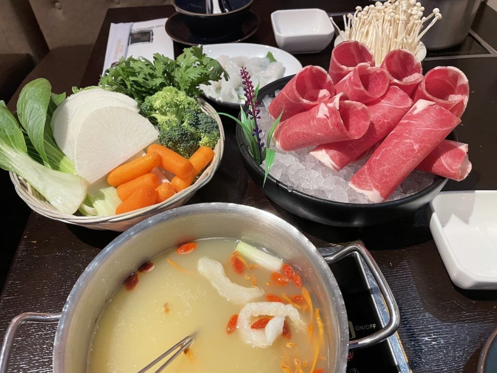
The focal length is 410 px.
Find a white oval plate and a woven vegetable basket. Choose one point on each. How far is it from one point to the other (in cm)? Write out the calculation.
White oval plate: at (250, 52), depth ≈ 78.6 cm
Woven vegetable basket: at (128, 216), depth ≈ 44.4 cm
Difference across the image ≈ 31.9 cm
Depth difference = 78.6 - 44.4 = 34.2 cm
Straight-line distance = sqrt(difference across the image^2 + depth difference^2) = sqrt(31.9^2 + 34.2^2) = 46.8 cm
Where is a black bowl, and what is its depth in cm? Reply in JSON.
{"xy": [323, 205], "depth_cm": 43.4}
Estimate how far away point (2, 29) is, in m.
1.02
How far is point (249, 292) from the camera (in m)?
0.42
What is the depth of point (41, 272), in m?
0.47
